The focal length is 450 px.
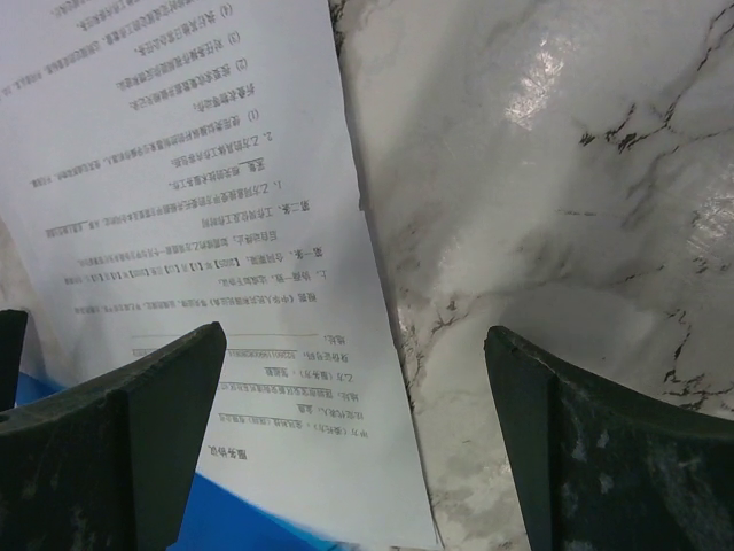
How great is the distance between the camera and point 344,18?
141 mm

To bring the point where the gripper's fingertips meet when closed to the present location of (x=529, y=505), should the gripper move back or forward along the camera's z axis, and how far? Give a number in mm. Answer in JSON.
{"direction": "back", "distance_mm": 39}

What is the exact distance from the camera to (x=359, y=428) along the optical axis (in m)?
0.189

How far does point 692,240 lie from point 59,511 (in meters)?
0.154

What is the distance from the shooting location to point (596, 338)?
0.139 meters

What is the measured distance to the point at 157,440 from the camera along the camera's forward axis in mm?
104

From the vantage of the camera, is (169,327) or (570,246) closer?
(570,246)

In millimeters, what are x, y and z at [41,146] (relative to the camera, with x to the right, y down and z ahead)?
(-163, -66, 219)

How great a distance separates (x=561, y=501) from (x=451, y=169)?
0.095m

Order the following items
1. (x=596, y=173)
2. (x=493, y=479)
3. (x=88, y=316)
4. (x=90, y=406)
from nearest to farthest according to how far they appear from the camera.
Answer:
(x=90, y=406), (x=596, y=173), (x=493, y=479), (x=88, y=316)

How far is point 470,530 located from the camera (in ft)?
0.598

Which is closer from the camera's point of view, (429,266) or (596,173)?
(596,173)

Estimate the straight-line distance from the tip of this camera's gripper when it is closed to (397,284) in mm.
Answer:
27

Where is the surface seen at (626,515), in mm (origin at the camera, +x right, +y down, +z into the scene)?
(39, 36, 68)

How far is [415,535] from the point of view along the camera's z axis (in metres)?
0.195

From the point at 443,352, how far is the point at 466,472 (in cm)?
5.1

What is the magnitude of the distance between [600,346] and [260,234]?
0.128 metres

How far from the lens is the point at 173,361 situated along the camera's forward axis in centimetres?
11.4

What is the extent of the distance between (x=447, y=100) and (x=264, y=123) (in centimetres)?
6.8

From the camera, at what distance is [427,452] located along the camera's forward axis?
179 mm

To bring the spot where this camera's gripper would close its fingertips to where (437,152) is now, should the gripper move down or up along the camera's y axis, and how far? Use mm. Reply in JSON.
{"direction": "up", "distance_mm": 59}

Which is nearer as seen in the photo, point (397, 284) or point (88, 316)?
point (397, 284)

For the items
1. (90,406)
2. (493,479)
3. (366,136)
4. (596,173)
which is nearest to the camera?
(90,406)

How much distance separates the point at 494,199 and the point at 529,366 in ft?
0.180

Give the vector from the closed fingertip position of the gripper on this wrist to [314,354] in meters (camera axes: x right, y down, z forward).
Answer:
(-0.017, 0.012, 0.038)

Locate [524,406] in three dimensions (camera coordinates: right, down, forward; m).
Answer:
(0.039, 0.032, 0.112)

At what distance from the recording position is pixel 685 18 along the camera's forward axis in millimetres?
107
